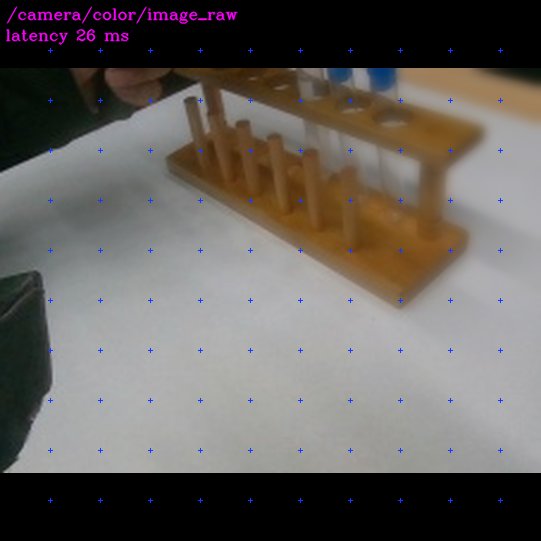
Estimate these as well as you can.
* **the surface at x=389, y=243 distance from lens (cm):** 32.0
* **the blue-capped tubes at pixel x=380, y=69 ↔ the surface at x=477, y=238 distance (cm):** 13.0
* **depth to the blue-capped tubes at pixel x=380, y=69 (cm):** 27.1
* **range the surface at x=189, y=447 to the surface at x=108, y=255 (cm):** 17.3
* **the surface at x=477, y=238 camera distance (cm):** 33.6
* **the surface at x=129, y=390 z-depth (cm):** 28.3
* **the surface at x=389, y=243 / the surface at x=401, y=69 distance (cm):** 33.5
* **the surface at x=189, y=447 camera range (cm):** 25.3
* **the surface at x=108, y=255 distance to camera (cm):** 37.2
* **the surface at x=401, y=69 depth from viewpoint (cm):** 57.5
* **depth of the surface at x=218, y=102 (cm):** 40.5
